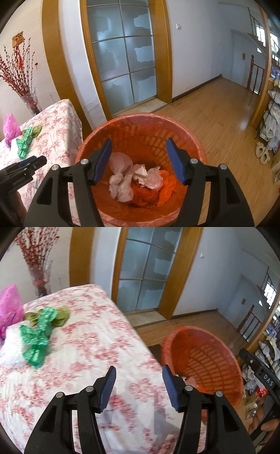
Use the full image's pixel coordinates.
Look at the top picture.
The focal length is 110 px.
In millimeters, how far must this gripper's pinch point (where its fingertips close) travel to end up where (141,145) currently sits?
241

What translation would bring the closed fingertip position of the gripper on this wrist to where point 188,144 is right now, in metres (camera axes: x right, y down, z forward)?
(0.114, 0.035, 0.096)

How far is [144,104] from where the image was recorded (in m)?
1.751

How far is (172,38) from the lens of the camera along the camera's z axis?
45.22 inches

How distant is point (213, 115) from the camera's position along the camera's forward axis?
4.416 feet

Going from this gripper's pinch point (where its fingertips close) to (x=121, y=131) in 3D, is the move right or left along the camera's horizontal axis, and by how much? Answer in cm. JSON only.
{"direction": "left", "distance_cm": 5.3}

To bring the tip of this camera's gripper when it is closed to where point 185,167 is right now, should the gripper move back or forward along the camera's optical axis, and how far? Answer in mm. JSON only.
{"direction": "back", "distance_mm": 58}

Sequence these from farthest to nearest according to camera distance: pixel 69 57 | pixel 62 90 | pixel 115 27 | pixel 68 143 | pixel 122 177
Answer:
pixel 115 27 → pixel 62 90 → pixel 69 57 → pixel 122 177 → pixel 68 143

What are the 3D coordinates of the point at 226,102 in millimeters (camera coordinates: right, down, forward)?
(1686, -234, 1572)

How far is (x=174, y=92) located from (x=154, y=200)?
162.7 centimetres

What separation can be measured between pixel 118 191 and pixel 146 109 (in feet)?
4.673

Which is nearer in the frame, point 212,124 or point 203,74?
point 212,124

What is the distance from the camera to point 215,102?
5.253 ft

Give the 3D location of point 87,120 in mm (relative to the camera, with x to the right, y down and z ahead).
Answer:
(-550, 67, 1054)

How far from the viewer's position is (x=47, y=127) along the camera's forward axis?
0.294 m

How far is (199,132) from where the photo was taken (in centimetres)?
113.6

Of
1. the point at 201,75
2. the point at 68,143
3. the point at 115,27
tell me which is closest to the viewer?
the point at 68,143

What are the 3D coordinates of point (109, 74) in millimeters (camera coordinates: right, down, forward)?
(-368, -510, 1263)

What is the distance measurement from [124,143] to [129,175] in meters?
0.130

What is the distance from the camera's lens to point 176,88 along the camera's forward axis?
164.5 cm

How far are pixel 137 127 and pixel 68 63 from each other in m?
0.852

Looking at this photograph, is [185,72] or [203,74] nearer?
[185,72]

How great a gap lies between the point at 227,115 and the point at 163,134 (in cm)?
166.8

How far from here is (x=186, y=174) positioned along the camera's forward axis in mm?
65

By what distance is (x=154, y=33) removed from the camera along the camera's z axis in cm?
119.9

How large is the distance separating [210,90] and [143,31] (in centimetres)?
185.9
